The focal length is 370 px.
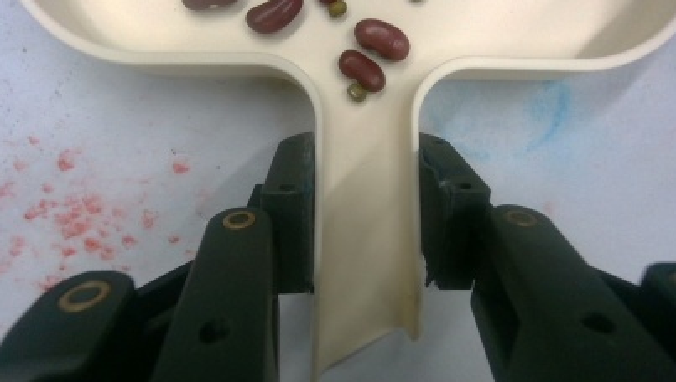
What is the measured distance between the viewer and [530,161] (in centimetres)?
11.2

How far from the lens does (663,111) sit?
0.370 ft

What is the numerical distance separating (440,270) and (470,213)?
0.014m

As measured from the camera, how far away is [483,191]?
72 millimetres

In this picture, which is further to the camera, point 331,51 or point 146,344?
point 331,51

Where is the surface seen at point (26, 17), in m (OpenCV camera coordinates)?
(-0.089, -0.050, 0.105)

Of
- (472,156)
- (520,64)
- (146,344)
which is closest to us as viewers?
(146,344)

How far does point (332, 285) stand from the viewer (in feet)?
0.324

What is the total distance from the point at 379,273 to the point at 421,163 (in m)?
0.033

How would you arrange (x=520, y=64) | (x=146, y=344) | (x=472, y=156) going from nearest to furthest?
(x=146, y=344) → (x=520, y=64) → (x=472, y=156)

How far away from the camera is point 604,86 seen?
11.2 centimetres

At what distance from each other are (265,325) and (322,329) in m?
0.054

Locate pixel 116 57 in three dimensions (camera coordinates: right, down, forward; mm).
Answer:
(-52, -31, 85)

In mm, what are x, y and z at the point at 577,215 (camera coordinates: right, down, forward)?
(75, 8, 113)

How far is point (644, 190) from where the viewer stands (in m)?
0.113

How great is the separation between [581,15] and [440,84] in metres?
0.045

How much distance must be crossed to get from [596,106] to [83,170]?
157mm

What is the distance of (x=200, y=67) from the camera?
0.088m

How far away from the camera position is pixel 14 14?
0.104m

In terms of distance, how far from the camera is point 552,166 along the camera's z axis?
112mm

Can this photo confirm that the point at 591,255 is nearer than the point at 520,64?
No

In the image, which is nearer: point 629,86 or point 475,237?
point 475,237
